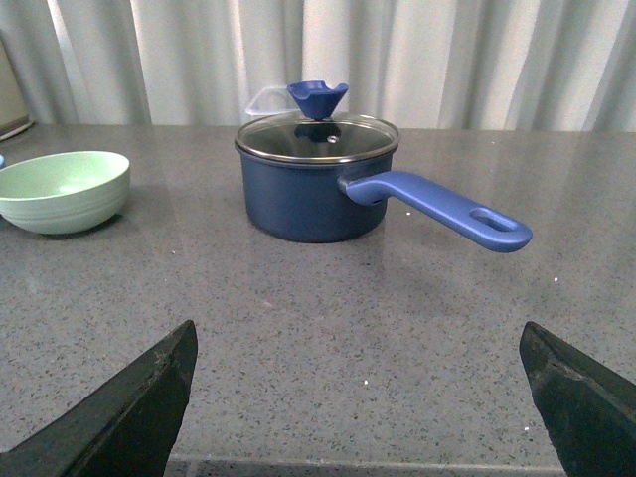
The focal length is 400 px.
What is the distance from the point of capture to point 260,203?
395 mm

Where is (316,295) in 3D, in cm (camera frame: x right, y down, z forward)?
(-0.2, 4.3, 32.5)

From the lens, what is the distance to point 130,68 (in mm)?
764

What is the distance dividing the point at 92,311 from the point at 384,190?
0.24 metres

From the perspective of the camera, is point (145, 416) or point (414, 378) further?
point (414, 378)

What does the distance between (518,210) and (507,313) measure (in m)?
0.20

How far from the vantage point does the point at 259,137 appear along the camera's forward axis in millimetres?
400

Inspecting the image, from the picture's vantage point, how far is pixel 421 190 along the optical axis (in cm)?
27.5

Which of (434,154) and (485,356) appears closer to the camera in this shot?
(485,356)

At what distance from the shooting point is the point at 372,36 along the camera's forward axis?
2.329 feet

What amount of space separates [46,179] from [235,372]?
1.186 ft

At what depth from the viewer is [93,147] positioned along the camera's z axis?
0.68 m

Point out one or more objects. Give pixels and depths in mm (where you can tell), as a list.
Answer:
- dark blue saucepan (316, 176): 351 mm
- long handle (442, 209): 249 mm
- green bowl (63, 190)

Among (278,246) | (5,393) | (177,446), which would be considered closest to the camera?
(177,446)

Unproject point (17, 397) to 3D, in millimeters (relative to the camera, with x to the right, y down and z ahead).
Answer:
(-184, 94, 239)

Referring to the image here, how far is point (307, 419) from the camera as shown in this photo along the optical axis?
227 millimetres

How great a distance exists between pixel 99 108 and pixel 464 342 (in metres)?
0.81

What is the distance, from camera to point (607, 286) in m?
0.34
